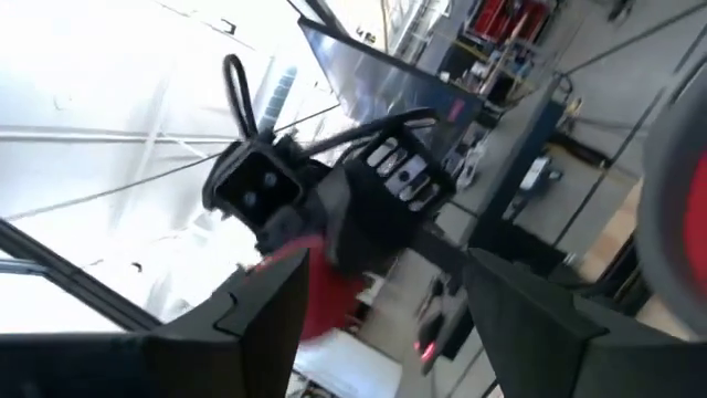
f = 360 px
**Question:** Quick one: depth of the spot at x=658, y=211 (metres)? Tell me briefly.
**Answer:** Maybe 0.17 metres.

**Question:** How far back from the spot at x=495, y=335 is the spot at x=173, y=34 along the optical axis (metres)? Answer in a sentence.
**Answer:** It's 2.31 metres farther away.

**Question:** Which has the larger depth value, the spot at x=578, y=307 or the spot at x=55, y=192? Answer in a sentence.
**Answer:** The farther one is the spot at x=55, y=192.

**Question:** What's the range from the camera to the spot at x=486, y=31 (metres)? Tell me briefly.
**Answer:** 5.27 metres.

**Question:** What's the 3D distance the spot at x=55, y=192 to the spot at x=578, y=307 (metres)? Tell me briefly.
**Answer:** Around 2.84 metres.

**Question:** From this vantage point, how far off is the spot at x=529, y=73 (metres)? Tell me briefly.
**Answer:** Close to 5.21 metres.

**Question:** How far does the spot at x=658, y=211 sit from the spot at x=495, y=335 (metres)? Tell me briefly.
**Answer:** Just about 0.14 metres.

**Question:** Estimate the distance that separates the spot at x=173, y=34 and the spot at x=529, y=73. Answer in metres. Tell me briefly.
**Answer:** Around 4.77 metres, point to point.

